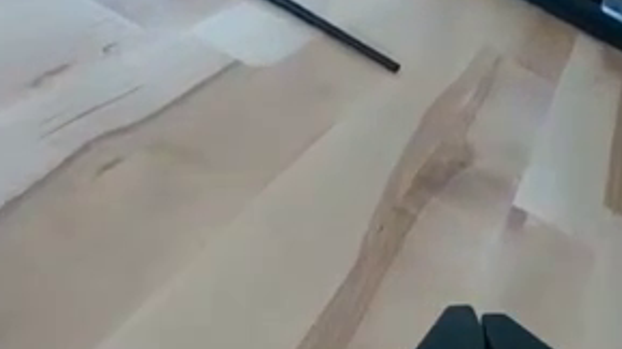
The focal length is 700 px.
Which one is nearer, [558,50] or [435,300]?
[435,300]

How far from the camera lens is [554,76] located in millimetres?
463

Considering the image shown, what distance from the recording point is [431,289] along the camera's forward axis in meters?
0.250

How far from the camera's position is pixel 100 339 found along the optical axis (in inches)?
7.68

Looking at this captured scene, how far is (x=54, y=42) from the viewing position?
0.305 m

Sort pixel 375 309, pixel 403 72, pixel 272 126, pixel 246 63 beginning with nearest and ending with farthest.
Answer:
pixel 375 309 → pixel 272 126 → pixel 246 63 → pixel 403 72

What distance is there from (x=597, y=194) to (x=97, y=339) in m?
0.257

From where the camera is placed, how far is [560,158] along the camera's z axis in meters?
0.366

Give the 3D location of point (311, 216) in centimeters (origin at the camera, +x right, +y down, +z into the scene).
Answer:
(0.1, 1.6, 26.4)

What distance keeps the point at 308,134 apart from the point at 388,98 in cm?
6.8

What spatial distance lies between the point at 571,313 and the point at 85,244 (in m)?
0.177

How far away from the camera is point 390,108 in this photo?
0.351m

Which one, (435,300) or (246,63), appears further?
(246,63)

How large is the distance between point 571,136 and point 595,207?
0.071 metres

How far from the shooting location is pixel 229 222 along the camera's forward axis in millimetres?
247

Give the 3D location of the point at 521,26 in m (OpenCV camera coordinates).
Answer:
(0.161, -0.112, 0.519)

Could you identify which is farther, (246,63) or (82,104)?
(246,63)

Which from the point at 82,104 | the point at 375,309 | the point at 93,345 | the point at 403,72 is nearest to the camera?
the point at 93,345

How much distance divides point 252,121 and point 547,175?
15.3 centimetres

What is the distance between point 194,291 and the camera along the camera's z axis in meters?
0.218

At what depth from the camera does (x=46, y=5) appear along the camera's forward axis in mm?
326

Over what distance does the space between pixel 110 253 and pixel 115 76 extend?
101 millimetres

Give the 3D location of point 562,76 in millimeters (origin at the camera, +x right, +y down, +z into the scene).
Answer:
(175, -68, 467)
